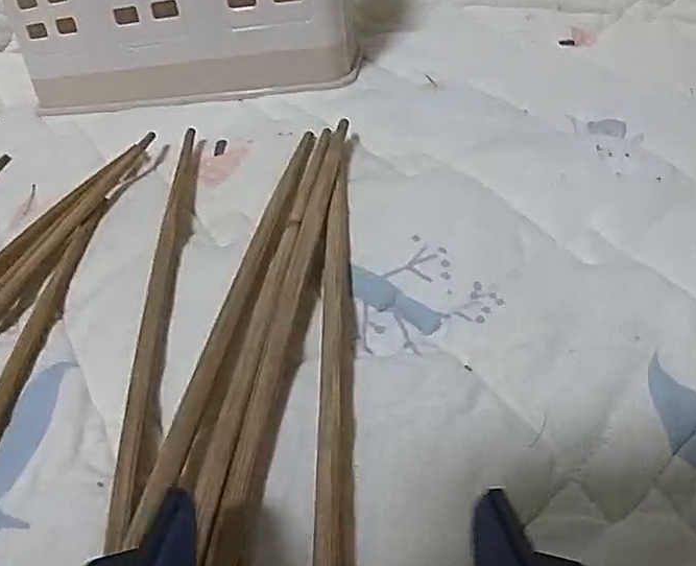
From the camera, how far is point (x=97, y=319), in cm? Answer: Maybe 20.3 cm.
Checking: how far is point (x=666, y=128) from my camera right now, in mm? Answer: Close to 266 mm.
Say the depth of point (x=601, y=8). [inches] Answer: Point (x=601, y=8) sits about 13.8 in away.
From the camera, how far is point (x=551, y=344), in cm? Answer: That's 17.5 cm.
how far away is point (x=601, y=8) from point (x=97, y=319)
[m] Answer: About 0.334 m, straight-line.
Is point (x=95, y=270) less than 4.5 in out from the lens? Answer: no
